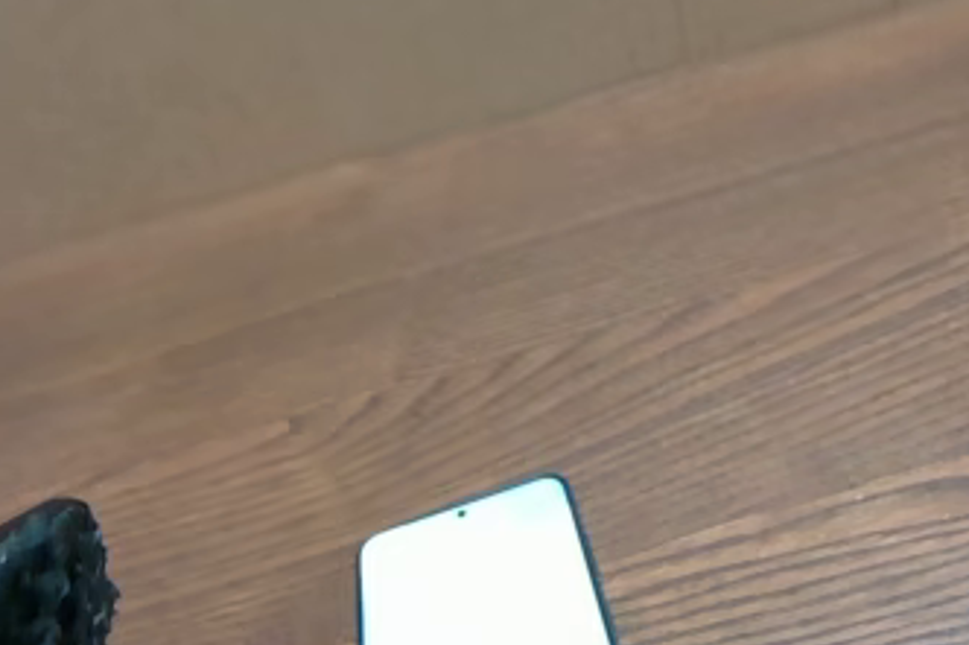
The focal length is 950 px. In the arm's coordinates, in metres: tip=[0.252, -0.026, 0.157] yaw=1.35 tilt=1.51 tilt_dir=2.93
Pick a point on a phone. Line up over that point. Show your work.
Phone: at (488, 628)
Going straight down, the gripper lands: below the image
Offset right in the image ≈ -0.059 m
Offset up in the image ≈ 0.117 m
Image right, in the arm's axes = (cos(yaw), sin(yaw)) = (cos(1.35), sin(1.35)) = (0.219, 0.976)
Image up, in the arm's axes = (-sin(yaw), cos(yaw)) = (-0.976, 0.219)
Move = offset right × image right + offset up × image up = -0.059 × (0.219, 0.976) + 0.117 × (-0.976, 0.219) = (-0.127, -0.032) m
New position = tip + move = (0.252, -0.026) + (-0.127, -0.032) = (0.125, -0.058) m
Length of the move = √((-0.127)² + (-0.032)²) = 0.131 m
Lined up to begin with (within 0.02 m)? 0.131 ≥ 0.02, so no
